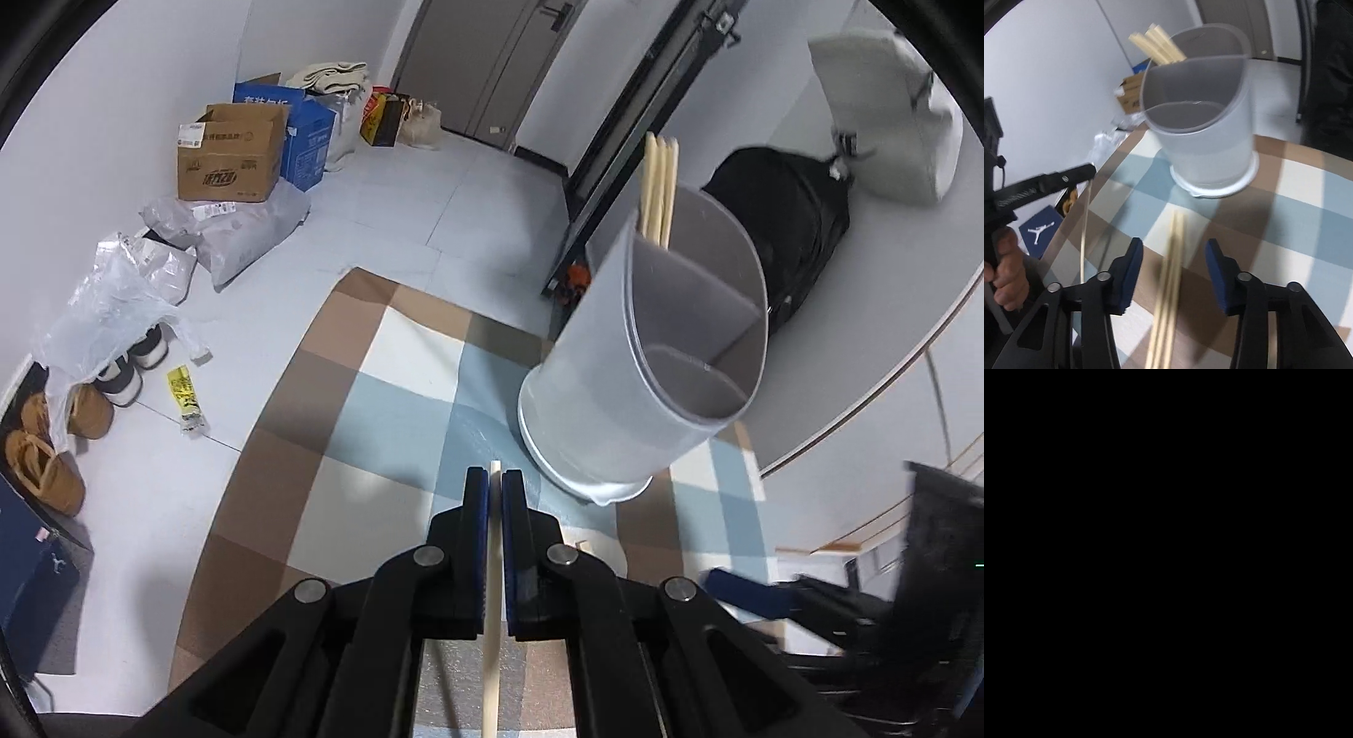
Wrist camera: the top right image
How far away from the viewer does the holder at (1204, 119) sit? No need to be exact.
Answer:
137 mm
Say how far the holder at (1204, 119) is from the blue box at (1039, 230). No need to be exact.
Answer:
906 mm
Looking at this photo, is pixel (1214, 177) farther from the camera than the blue box at (1039, 230)?
Answer:
No
How far is pixel (1304, 291) from me, looking through this camera? No need to be exact.
Answer:
52 mm
please estimate depth for pixel (1135, 215)
No need to be exact.
Answer:
230 mm
How much extra distance from the camera does pixel (1035, 207) have compared with pixel (1308, 285)? No need to be exact.
Answer:
679 mm
